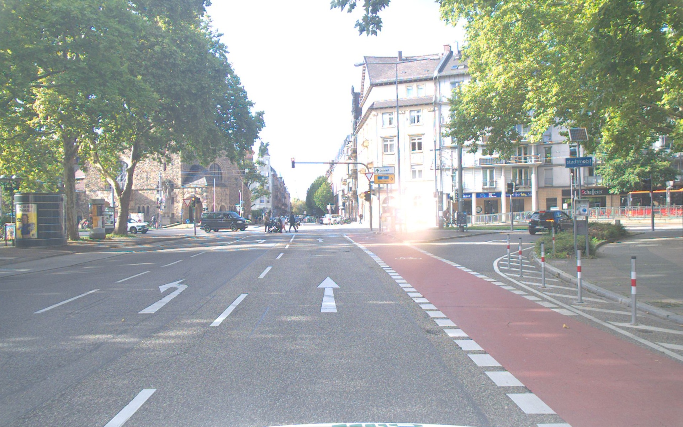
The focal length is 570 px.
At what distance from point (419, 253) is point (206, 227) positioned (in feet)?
106

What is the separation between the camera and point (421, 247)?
24.7 meters

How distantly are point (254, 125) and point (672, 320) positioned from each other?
40589mm

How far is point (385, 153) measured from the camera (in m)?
79.1

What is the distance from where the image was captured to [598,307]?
953cm

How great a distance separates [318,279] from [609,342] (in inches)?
293

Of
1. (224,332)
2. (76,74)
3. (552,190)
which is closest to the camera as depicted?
(224,332)

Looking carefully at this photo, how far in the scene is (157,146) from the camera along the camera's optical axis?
5068 cm

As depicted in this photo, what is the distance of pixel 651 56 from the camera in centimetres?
981

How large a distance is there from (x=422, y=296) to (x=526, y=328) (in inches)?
121

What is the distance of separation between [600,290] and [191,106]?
1172 inches

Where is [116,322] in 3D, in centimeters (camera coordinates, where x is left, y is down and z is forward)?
(323, 149, 802)

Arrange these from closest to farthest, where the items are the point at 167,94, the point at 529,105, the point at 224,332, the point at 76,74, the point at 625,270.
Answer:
the point at 224,332 < the point at 625,270 < the point at 76,74 < the point at 529,105 < the point at 167,94

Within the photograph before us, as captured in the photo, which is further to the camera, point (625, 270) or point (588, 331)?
point (625, 270)

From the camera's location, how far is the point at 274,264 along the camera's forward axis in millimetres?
17489

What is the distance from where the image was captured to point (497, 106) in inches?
1169

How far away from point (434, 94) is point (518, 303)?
69.4 meters

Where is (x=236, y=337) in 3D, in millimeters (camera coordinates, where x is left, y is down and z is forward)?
(1383, 1513, 7161)

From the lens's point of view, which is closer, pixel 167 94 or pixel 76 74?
pixel 76 74

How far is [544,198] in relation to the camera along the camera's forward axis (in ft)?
248

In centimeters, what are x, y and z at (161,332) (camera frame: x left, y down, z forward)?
(242, 152, 747)

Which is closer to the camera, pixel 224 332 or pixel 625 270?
pixel 224 332

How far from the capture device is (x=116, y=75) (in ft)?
80.0
